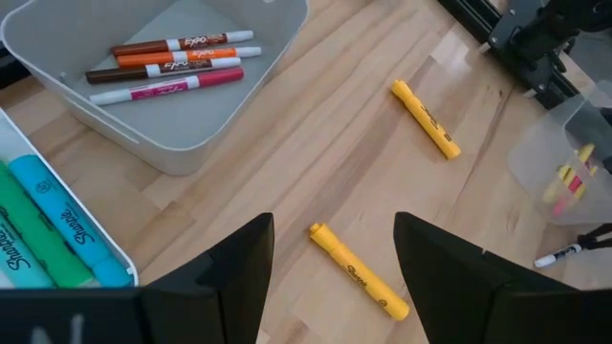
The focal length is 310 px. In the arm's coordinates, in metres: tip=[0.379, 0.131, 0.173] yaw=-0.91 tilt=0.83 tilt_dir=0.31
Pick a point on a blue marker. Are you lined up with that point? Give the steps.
Blue marker: pixel (58, 205)
Spot straight below the gripper: (246, 276)
Gap right in the image ≈ -0.139 m
Gap up in the image ≈ 0.040 m
Image right, in the arm's axes = (cos(yaw), sin(yaw)) = (cos(-0.91), sin(-0.91)) = (0.614, -0.790)
Image up, in the arm's axes = (-sin(yaw), cos(yaw)) = (0.790, 0.614)
Move = gap right · image right + gap up · image up = -0.139 · (0.614, -0.790) + 0.040 · (0.790, 0.614) = (-0.054, 0.134) m
Goal = tip + move = (0.379, 0.131) + (-0.054, 0.134) = (0.325, 0.265) m
Distance to move = √((-0.054)² + 0.134²) = 0.144 m
Lined up (within 0.02 m)? 0.144 ≥ 0.02, so no
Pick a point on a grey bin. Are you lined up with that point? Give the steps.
Grey bin: pixel (60, 32)
Spot straight below the gripper: (246, 276)
Gap right in the image ≈ -0.159 m
Gap up in the image ≈ 0.156 m
Image right, in the arm's axes = (cos(yaw), sin(yaw)) = (cos(-0.91), sin(-0.91)) = (0.614, -0.790)
Image up, in the arm's axes = (-sin(yaw), cos(yaw)) = (0.790, 0.614)
Move = gap right · image right + gap up · image up = -0.159 · (0.614, -0.790) + 0.156 · (0.790, 0.614) = (0.026, 0.221) m
Goal = tip + move = (0.379, 0.131) + (0.026, 0.221) = (0.405, 0.352) m
Distance to move = √(0.026² + 0.221²) = 0.223 m
Lined up (within 0.02 m)? 0.223 ≥ 0.02, so no
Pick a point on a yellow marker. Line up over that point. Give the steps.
Yellow marker: pixel (323, 237)
Spot straight below the gripper: (246, 276)
Gap right in the image ≈ 0.065 m
Gap up in the image ≈ 0.036 m
Image right, in the arm's axes = (cos(yaw), sin(yaw)) = (cos(-0.91), sin(-0.91)) = (0.614, -0.790)
Image up, in the arm's axes = (-sin(yaw), cos(yaw)) = (0.790, 0.614)
Move = gap right · image right + gap up · image up = 0.065 · (0.614, -0.790) + 0.036 · (0.790, 0.614) = (0.068, -0.029) m
Goal = tip + move = (0.379, 0.131) + (0.068, -0.029) = (0.447, 0.102) m
Distance to move = √(0.068² + (-0.029)²) = 0.074 m
Lined up before the move (within 0.02 m)? 0.074 ≥ 0.02, so no
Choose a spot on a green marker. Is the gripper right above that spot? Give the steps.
Green marker: pixel (71, 275)
Spot straight below the gripper: (246, 276)
Gap right in the image ≈ -0.121 m
Gap up in the image ≈ -0.006 m
Image right, in the arm's axes = (cos(yaw), sin(yaw)) = (cos(-0.91), sin(-0.91)) = (0.614, -0.790)
Image up, in the arm's axes = (-sin(yaw), cos(yaw)) = (0.790, 0.614)
Move = gap right · image right + gap up · image up = -0.121 · (0.614, -0.790) + (-0.006) · (0.790, 0.614) = (-0.079, 0.092) m
Goal = tip + move = (0.379, 0.131) + (-0.079, 0.092) = (0.300, 0.223) m
Distance to move = √((-0.079)² + 0.092²) = 0.121 m
Lined up (within 0.02 m)? 0.121 ≥ 0.02, so no
